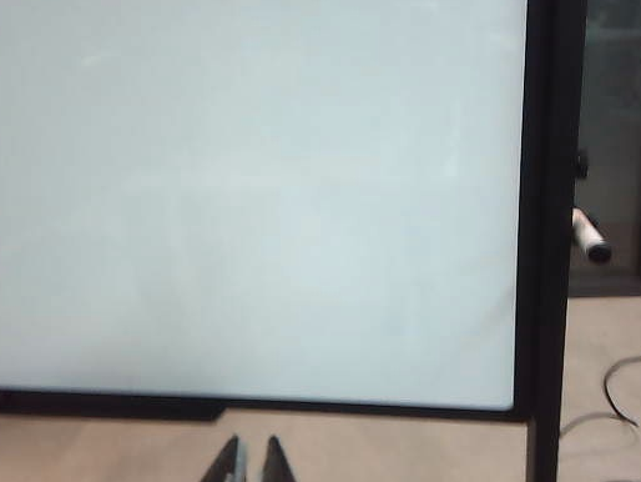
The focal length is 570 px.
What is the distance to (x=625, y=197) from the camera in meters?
2.027

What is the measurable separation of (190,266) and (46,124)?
17.8cm

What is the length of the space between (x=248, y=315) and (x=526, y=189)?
0.268 metres

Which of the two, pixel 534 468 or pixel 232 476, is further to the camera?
pixel 534 468

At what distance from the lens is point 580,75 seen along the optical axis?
1.304 feet

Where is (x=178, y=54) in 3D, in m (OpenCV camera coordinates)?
(-0.114, -0.151, 0.453)

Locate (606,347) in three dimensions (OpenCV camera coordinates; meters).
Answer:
(0.880, 0.327, 1.786)

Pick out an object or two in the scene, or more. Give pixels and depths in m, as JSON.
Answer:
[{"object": "marker pen", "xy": [590, 237], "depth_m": 0.415}]

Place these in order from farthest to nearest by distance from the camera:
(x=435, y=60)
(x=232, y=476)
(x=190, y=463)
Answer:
(x=190, y=463) > (x=435, y=60) > (x=232, y=476)

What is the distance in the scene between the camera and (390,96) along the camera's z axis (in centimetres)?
43.8

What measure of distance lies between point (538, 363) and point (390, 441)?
1.086m

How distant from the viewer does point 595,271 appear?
2132 mm

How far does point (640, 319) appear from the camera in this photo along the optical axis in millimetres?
1922

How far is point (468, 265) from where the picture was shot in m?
0.479

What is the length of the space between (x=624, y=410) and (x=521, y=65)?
1394mm

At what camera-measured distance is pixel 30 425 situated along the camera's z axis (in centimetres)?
169.9

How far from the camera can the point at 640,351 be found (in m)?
1.754

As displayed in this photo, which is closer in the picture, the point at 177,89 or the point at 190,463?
the point at 177,89
